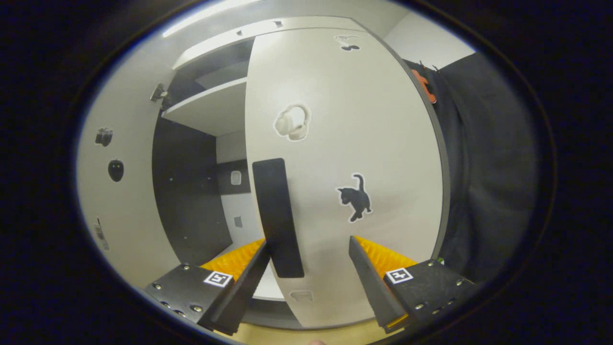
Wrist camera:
Q: How far away from the viewer does the spot at x=368, y=203 sit? Round it. Don't use digits.
A: sixteen centimetres
Q: If I'm looking through this camera, how far away is the spot at x=241, y=195? Round it. Don't use digits.
A: forty-five centimetres
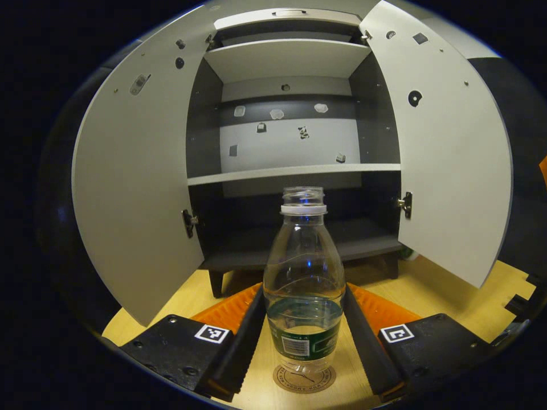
Q: How far away from the viewer does the spot at x=309, y=339 sit? Round it. Don't use digits.
A: nine centimetres
Q: If I'm looking through this camera, how far away is the spot at x=171, y=228? Round it. Don't use digits.
A: twenty-seven centimetres
